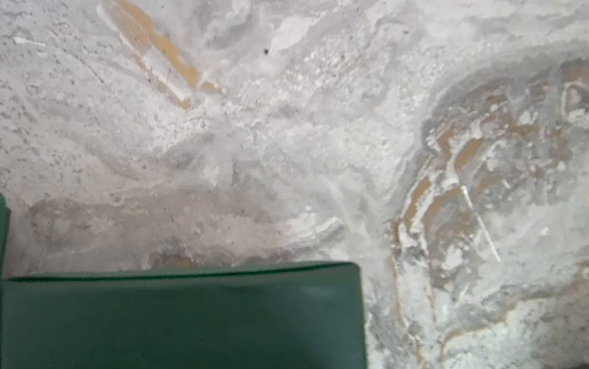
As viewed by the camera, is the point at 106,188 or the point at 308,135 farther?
the point at 308,135

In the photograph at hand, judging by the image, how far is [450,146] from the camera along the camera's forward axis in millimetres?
153

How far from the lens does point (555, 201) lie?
0.164 meters

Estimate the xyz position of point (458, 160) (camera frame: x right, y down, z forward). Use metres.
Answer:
(0.053, -0.007, 0.153)

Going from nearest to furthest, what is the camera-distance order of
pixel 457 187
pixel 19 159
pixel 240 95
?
pixel 19 159 → pixel 240 95 → pixel 457 187

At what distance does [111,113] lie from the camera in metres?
0.112

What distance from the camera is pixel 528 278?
0.513ft

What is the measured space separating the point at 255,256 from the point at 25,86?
0.087m

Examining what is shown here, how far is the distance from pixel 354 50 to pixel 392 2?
0.022 m

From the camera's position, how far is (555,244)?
16.2 centimetres

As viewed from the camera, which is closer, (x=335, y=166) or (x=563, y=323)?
(x=335, y=166)

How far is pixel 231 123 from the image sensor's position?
0.126m

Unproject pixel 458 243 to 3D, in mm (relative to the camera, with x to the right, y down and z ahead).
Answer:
(52, 19, 149)

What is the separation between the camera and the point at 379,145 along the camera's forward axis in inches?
5.64

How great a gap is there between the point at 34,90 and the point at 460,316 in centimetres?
15.4

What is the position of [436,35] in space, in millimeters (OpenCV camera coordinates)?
(46, -48, 157)

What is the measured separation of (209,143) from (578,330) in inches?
5.54

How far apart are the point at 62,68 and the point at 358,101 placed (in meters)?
0.097

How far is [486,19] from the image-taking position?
0.165m

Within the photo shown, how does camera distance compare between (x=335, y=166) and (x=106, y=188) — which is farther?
(x=335, y=166)

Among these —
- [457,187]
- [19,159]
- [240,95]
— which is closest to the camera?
[19,159]

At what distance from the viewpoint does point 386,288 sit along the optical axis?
137 mm
